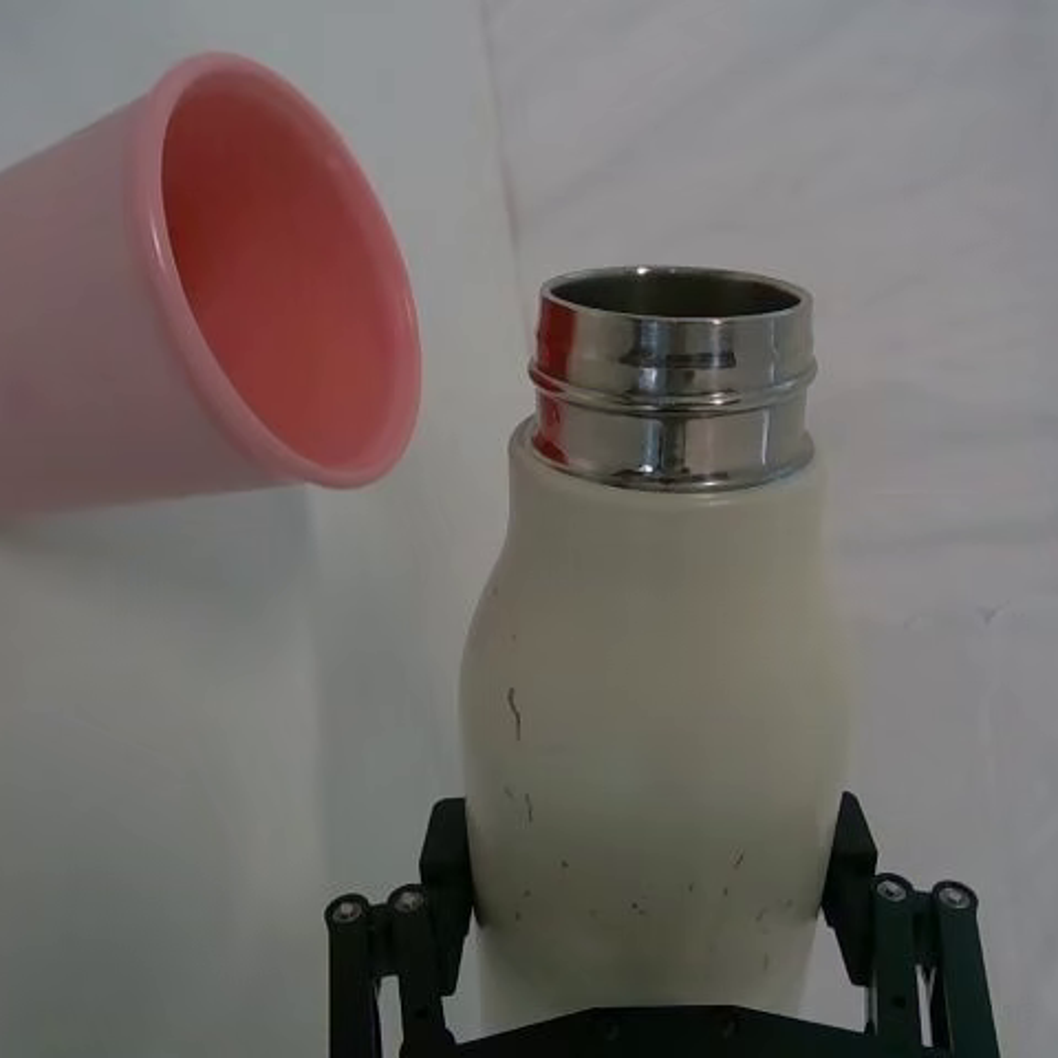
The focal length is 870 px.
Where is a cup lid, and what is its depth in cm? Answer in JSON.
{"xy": [166, 289], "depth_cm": 11.0}
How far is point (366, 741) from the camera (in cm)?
27.3
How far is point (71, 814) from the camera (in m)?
0.174
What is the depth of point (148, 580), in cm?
20.4
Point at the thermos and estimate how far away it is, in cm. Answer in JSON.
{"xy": [660, 686], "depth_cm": 12.1}
